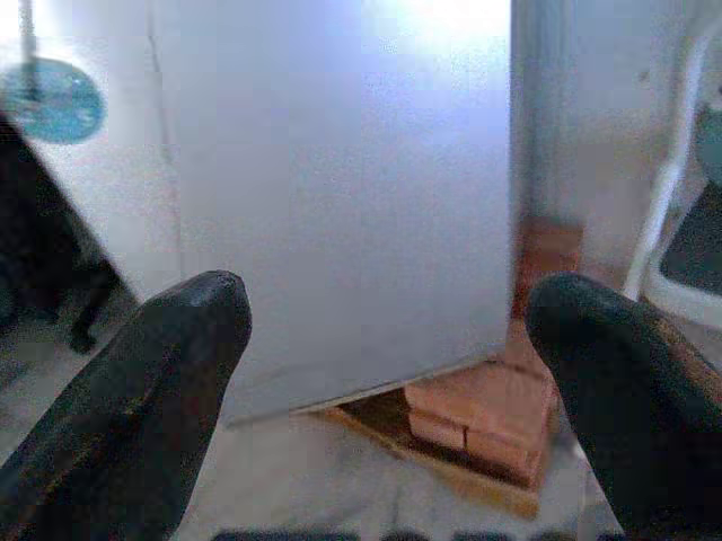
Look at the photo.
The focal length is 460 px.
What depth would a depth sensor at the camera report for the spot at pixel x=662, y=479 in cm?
6.5 centimetres.
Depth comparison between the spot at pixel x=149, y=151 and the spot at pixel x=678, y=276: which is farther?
The spot at pixel x=678, y=276.
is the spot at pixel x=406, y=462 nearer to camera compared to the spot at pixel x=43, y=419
No.
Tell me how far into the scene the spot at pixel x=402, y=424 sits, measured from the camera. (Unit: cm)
82.0 centimetres.
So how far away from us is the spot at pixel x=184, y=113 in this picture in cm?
40.6 centimetres.
